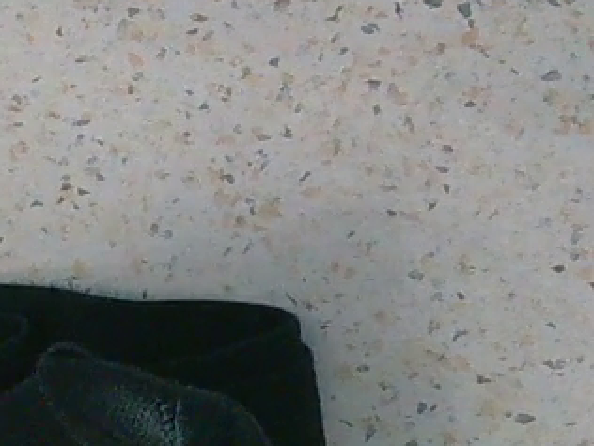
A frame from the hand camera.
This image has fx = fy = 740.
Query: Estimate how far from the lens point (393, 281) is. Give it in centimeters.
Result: 15.8 cm
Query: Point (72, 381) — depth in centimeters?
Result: 10.7 cm
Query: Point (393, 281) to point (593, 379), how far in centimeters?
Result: 4.6 cm
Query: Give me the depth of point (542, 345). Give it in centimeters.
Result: 15.6 cm
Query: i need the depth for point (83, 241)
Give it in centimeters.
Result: 16.2 cm
